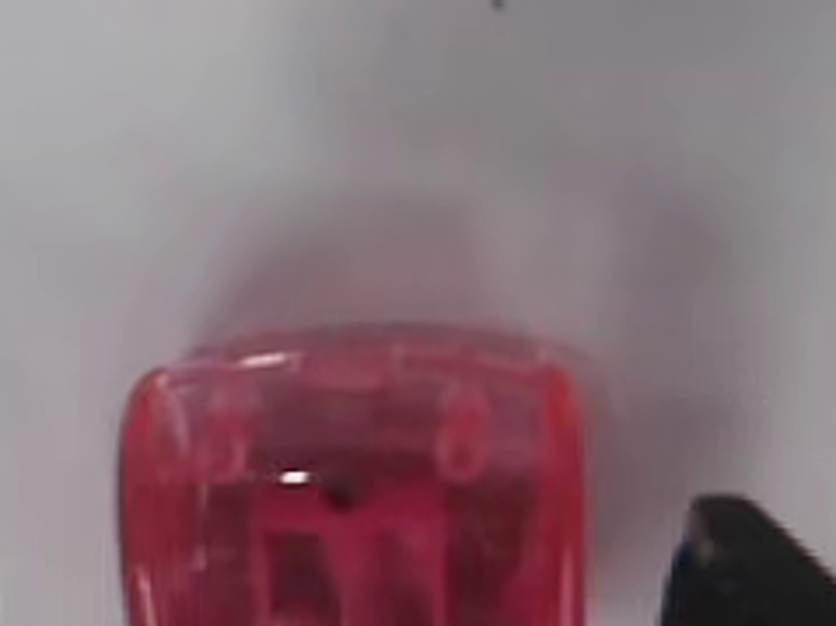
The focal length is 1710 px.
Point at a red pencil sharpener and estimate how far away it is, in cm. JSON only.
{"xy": [348, 501], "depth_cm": 13.1}
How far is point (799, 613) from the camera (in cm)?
9.8
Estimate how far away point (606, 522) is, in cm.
14.7
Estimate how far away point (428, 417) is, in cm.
13.1
